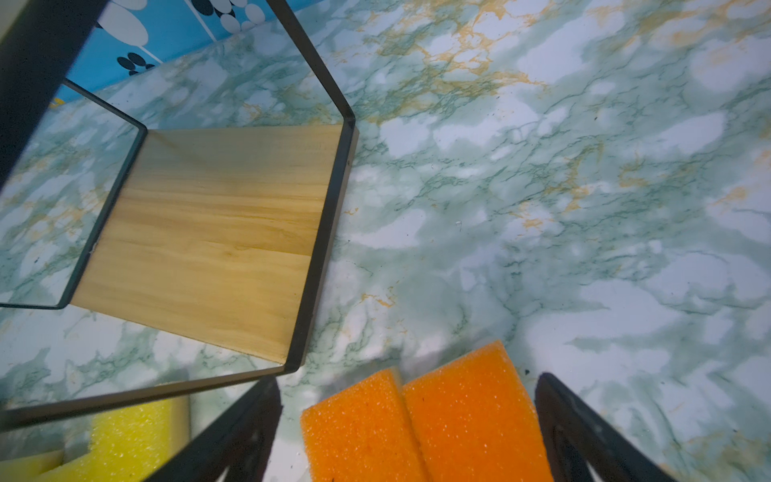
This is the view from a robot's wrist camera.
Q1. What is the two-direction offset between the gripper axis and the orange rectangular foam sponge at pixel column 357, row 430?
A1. 0.029 m left, 0.088 m down.

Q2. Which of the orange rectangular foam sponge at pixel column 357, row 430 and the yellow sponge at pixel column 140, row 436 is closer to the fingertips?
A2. The orange rectangular foam sponge.

